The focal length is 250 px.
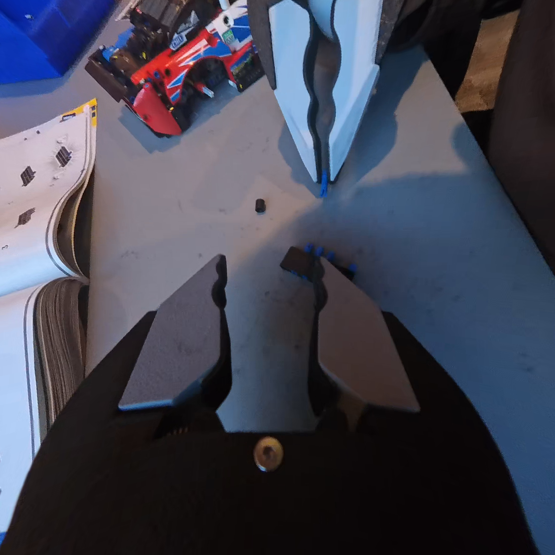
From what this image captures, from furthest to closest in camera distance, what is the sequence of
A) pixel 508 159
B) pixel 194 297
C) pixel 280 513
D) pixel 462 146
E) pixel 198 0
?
1. pixel 198 0
2. pixel 462 146
3. pixel 508 159
4. pixel 194 297
5. pixel 280 513

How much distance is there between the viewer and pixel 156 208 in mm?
223

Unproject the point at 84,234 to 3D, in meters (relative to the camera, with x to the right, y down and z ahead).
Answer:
(-0.184, -0.040, 0.231)

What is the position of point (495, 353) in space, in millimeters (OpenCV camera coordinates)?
(114, 40, 132)

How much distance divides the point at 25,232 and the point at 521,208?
0.354 meters

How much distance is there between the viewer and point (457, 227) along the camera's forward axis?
16.0 centimetres

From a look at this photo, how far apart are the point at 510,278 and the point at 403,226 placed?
6.4 centimetres

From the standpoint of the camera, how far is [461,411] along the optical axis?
62 mm

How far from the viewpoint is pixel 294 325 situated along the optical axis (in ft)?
0.523

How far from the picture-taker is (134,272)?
0.202m

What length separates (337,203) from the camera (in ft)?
0.607

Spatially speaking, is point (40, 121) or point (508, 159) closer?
point (508, 159)

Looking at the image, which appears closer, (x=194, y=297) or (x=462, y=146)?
(x=194, y=297)

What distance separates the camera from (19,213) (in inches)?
8.77

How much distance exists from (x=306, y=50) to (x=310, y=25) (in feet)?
0.037

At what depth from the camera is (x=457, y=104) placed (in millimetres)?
1016

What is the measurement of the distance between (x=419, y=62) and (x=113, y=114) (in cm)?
32.6

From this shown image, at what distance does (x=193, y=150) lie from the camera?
240mm

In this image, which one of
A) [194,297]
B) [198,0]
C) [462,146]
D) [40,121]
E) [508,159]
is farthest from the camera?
[40,121]

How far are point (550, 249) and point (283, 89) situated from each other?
0.186m

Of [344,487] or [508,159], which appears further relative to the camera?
[508,159]

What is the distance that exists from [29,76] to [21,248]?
1.224ft

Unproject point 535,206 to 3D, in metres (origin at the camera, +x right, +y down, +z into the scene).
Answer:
(0.148, -0.040, 0.148)
